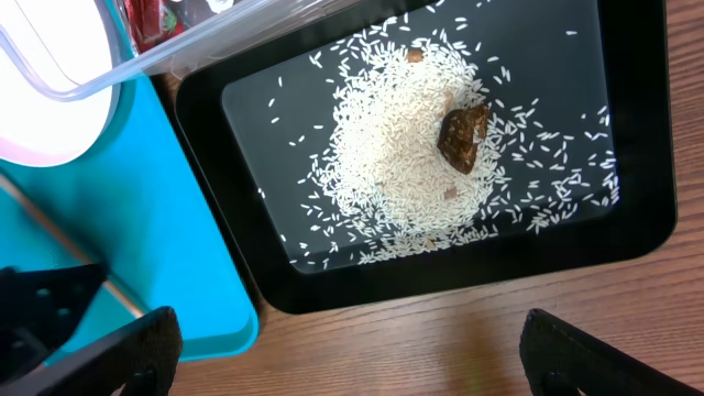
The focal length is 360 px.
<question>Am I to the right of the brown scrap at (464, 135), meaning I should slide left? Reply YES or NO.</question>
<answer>NO</answer>
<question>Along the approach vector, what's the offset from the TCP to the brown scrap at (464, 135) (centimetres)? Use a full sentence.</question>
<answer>Ignoring sideways offset, the brown scrap at (464, 135) is ahead of the fingertips along the gripper's axis by 14.2 cm.</answer>
